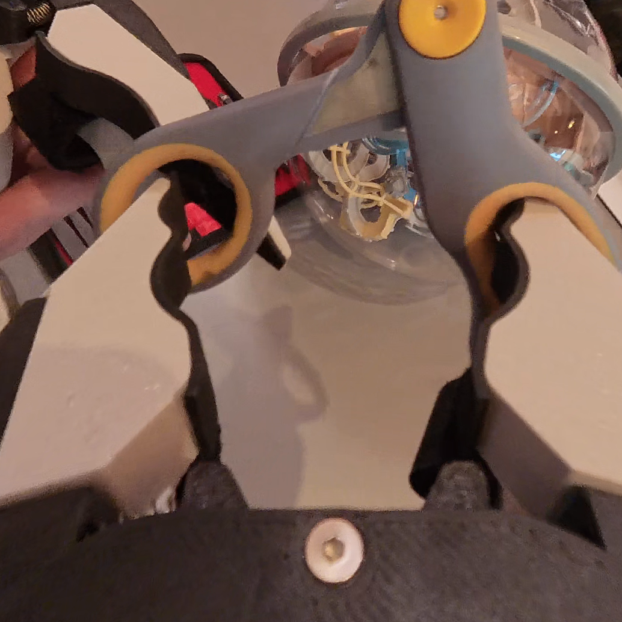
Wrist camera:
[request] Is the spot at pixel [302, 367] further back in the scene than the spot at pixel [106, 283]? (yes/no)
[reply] yes
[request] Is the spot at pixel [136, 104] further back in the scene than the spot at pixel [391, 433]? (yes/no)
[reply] no
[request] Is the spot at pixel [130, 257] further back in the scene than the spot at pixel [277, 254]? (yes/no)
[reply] no
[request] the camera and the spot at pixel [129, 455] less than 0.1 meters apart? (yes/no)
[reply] yes
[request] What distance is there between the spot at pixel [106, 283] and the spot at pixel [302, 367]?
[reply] Estimated: 0.229 meters.
